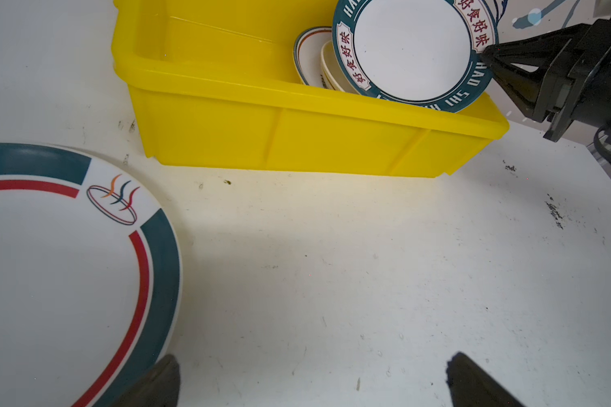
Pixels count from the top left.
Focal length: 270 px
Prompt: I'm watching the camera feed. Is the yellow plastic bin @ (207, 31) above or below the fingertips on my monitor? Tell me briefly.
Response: The yellow plastic bin @ (207, 31) appears above the fingertips in the photo.

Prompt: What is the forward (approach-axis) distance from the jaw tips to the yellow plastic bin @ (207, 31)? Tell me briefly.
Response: 34.7 centimeters from the fingertips.

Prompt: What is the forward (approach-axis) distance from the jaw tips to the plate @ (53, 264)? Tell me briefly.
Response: 8.0 centimeters from the fingertips.

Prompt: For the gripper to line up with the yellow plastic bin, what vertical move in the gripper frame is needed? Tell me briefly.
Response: 12.2 centimeters up.

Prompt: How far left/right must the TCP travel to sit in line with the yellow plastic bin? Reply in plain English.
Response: 12.9 centimeters left to line up with the yellow plastic bin.

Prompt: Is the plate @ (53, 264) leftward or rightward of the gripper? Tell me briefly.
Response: Easy: left.

